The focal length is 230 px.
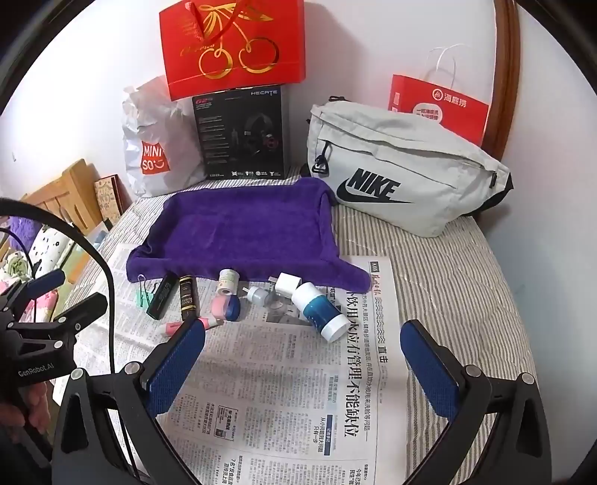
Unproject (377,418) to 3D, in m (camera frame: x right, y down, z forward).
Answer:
(0.081, 0.181, 0.194)

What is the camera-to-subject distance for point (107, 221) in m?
0.589

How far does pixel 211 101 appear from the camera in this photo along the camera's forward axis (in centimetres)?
39.7

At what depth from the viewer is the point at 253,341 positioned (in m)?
0.265

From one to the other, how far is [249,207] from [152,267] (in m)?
0.225

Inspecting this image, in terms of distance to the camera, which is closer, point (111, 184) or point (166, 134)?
point (166, 134)

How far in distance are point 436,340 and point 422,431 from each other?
0.126 metres

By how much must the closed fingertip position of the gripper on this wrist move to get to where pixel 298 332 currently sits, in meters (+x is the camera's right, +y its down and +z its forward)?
(-0.007, 0.062, 0.147)

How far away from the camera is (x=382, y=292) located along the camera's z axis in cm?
30.7

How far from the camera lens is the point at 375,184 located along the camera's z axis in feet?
1.245

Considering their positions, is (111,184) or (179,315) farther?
(111,184)

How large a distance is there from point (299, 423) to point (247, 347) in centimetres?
11.1

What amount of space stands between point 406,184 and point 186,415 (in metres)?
0.461

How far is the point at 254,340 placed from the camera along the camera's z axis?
26.7cm

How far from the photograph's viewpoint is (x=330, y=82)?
43.1 centimetres

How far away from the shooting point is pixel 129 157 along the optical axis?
0.431 m

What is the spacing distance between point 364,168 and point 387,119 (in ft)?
0.354

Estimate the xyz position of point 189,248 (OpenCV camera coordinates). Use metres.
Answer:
(-0.203, -0.009, 0.374)

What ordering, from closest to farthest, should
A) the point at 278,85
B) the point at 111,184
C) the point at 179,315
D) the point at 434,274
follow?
the point at 179,315 → the point at 434,274 → the point at 278,85 → the point at 111,184

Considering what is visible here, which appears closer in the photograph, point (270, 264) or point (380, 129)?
point (270, 264)

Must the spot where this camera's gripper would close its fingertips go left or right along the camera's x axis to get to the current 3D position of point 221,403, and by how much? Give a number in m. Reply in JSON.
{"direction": "left", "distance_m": 0.093}

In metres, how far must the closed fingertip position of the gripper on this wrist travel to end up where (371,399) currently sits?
0.168

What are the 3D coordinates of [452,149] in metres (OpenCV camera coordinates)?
(0.241, -0.168, 0.287)

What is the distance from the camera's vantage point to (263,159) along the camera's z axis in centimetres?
50.7

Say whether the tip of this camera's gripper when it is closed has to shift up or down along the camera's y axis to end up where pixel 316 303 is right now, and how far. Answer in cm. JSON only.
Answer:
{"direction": "down", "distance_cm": 2.3}

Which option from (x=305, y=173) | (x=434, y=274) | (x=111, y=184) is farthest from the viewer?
(x=111, y=184)

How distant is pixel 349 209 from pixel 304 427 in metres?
0.390
